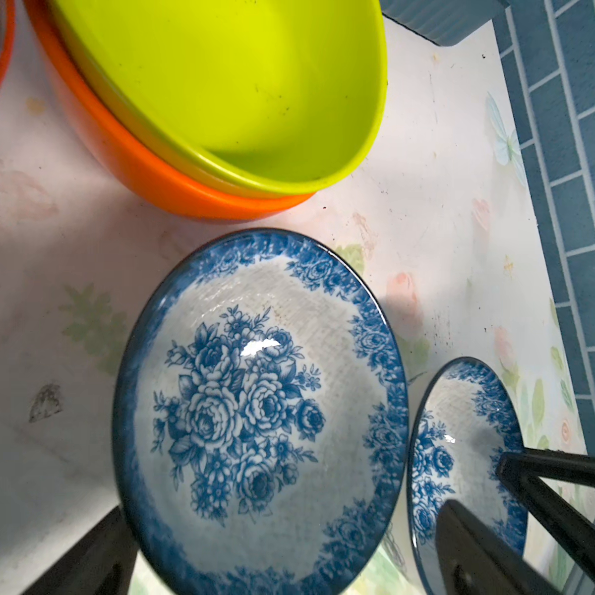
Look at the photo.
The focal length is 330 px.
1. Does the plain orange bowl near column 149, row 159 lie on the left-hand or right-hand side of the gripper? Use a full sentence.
Horizontally, the plain orange bowl near column 149, row 159 is offset from the gripper to the left.
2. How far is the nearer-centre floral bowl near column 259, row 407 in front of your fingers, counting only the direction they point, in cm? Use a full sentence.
The nearer-centre floral bowl near column 259, row 407 lies ahead of the gripper tips, along the gripper axis, by 4.7 cm.
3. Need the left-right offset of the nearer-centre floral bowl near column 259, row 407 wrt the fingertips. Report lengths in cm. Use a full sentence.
The off-center distance of the nearer-centre floral bowl near column 259, row 407 from the gripper centerline is 1.1 cm to the left.
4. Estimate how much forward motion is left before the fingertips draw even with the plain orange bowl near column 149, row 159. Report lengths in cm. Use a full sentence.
Counting only the direction the gripper points, the plain orange bowl near column 149, row 159 is ahead of the jaw tips by 3.9 cm.
